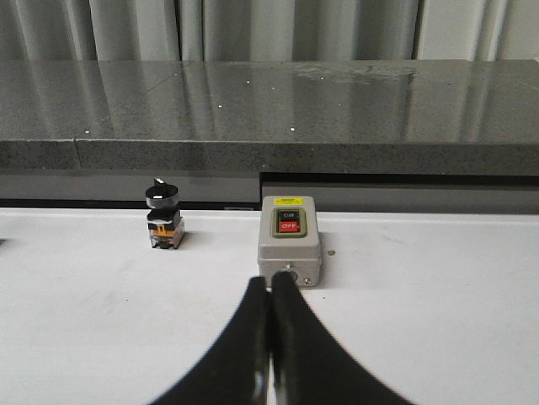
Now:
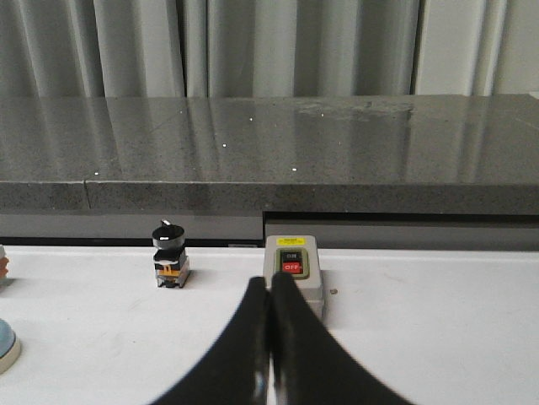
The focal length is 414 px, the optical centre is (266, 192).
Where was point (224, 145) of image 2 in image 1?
[220, 106]
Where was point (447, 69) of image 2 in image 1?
[451, 33]
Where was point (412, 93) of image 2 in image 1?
[414, 58]
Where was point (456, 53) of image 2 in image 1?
[460, 16]
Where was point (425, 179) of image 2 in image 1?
[428, 138]
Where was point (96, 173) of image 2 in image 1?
[87, 131]
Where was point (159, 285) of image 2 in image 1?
[153, 246]
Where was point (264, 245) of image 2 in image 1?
[260, 207]
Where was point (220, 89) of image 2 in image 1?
[216, 54]
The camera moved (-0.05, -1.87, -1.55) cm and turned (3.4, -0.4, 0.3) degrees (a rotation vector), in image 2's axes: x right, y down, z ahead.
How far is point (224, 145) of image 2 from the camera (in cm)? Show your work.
In image 1: (220, 106)
Lens distortion: small
Corrected for the turn = (220, 106) rotated by (-3.4, 0.4, -0.3) degrees = (223, 132)
Parallax in y = 132 - 145 = -13 px
Pixels from centre = 132 - 192 = -60 px
Depth = (focal length * move down - pixels from centre * move ahead) / parallax = (414 * (-1.87) - (-60) * (-1.55)) / (-13) = (-774.18 - 93) / (-13) = -867.18 / (-13) = 66.7 cm
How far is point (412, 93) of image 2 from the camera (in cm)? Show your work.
In image 1: (414, 58)
Lens distortion: small
Corrected for the turn = (414, 58) rotated by (-3.4, 0.4, -0.3) degrees = (414, 84)
Parallax in y = 84 - 93 = -9 px, too small to triangulate
Depth by eye ≈ 109.4 cm
